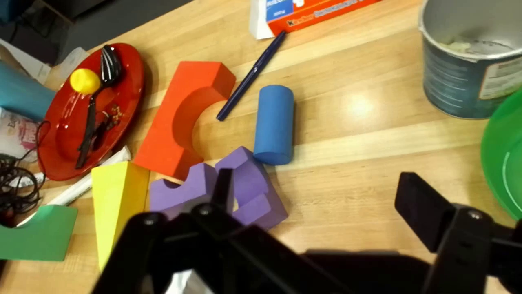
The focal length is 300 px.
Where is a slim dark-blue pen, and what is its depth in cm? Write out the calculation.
Pixel: (252, 76)
Edges: (218, 119), (285, 31)
Size in pixels = √((285 - 218)² + (119 - 31)²) = 111 px
Real size ≈ 14.0 cm
Distance = focal length × real size / size in pixels = 300 × 14.0 / 111 = 37.8 cm
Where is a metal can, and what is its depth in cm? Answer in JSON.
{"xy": [456, 85], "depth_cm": 21.8}
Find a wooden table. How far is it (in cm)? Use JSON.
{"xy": [346, 171], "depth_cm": 28.1}
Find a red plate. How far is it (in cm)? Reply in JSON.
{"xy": [60, 151], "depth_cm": 52.8}
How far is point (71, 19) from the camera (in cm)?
341.4
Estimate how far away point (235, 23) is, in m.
0.445
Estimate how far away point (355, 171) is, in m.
0.277
